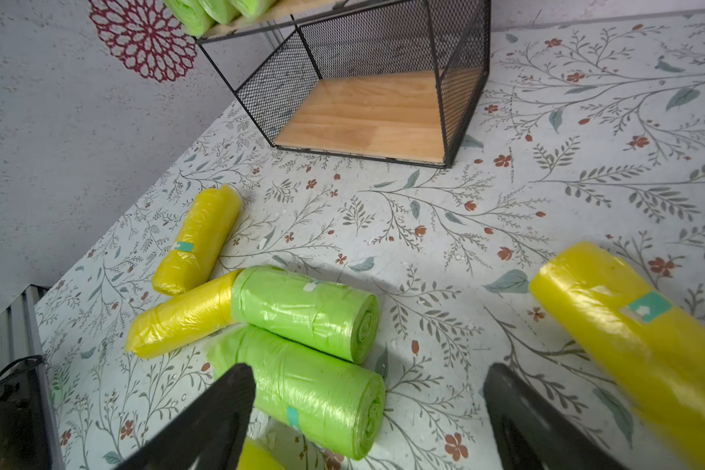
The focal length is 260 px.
### If you read the image row by row starting at the top edge, which of the yellow trash-bag roll located at (185, 268) or the light green roll located at (195, 30) comes up first?
the light green roll

### If you spun the picture half a turn, which of the yellow trash-bag roll located at (185, 268) or the light green roll located at (195, 30) would sit higher in the frame?
the yellow trash-bag roll

### If an object sitting exactly at the photo's centre swapped places with the yellow trash-bag roll located at (185, 268), which way would the yellow trash-bag roll located at (185, 268) move, right or left?
right

